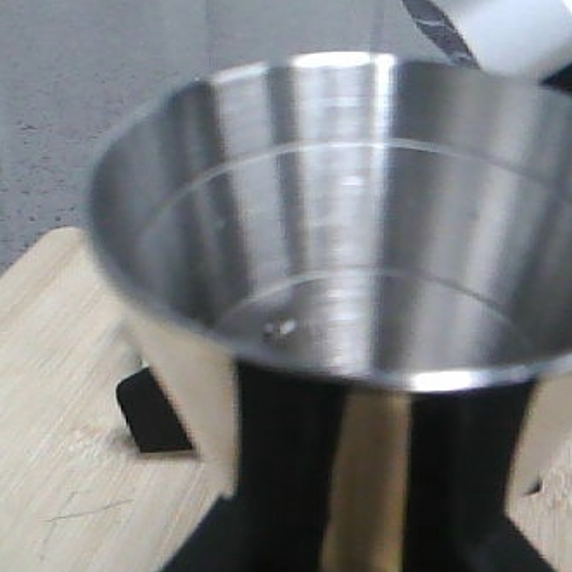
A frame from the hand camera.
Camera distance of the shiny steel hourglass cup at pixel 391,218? 0.090 m, roughly.
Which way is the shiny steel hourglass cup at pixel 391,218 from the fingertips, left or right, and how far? That's 0.004 m to the right.
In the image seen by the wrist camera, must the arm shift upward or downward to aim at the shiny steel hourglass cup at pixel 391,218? Up, as the camera sees it.
